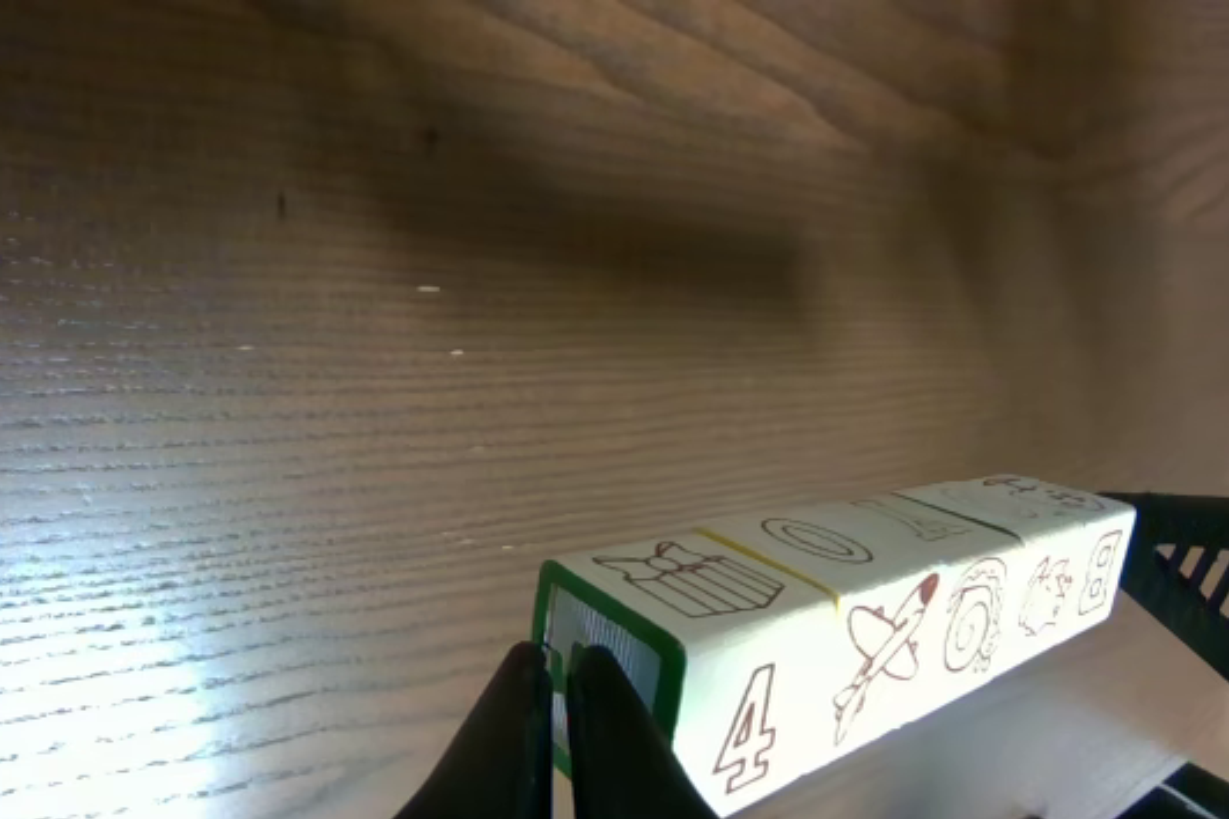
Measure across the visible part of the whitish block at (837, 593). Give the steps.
Actual span ≈ 4.3 cm
Opposite edges: (821, 505), (864, 741)
Span in the image = √((864 − 821)² + (741 − 505)²) = 240 px
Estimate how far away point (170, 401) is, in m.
0.156
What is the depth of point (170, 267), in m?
0.150
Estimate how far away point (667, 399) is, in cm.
23.3
